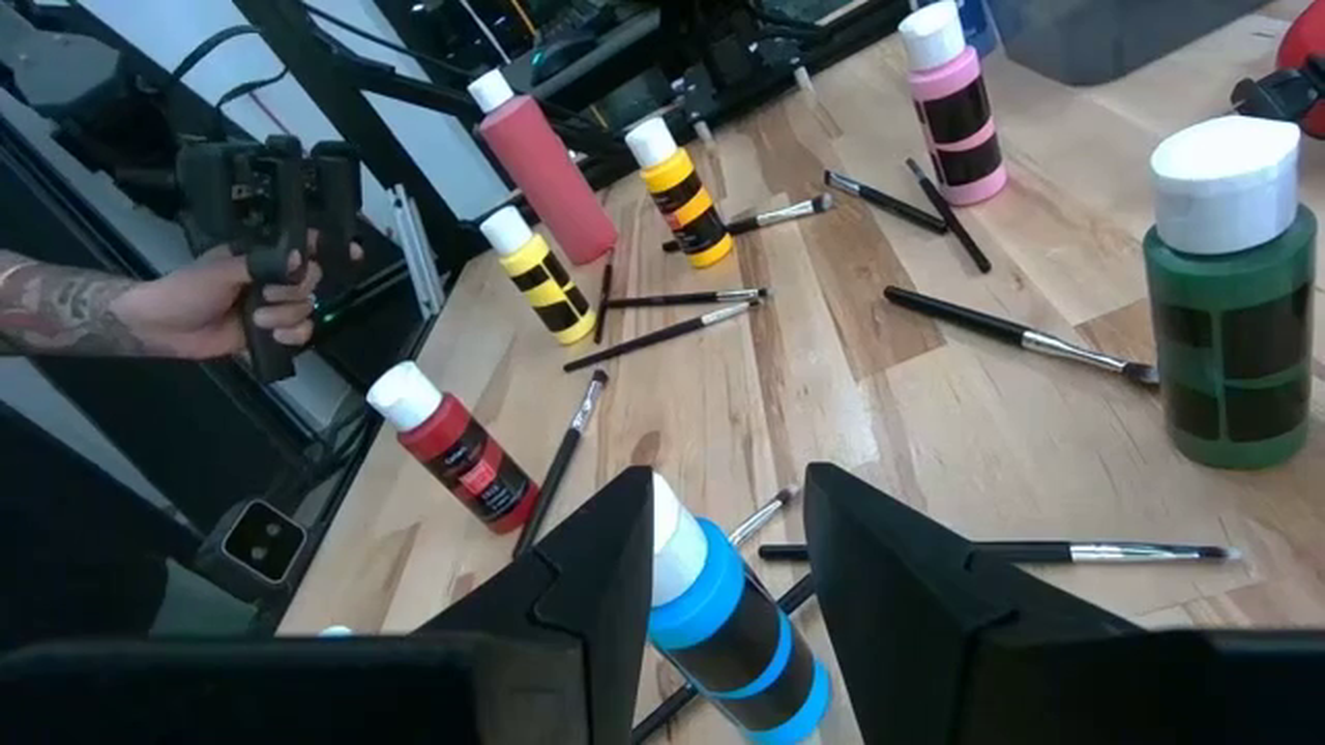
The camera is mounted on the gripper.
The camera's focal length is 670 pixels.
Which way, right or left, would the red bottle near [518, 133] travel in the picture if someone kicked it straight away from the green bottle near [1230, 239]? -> left
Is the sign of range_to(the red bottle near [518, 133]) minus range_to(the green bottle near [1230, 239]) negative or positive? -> positive
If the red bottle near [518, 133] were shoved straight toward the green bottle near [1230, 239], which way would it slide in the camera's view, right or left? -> right
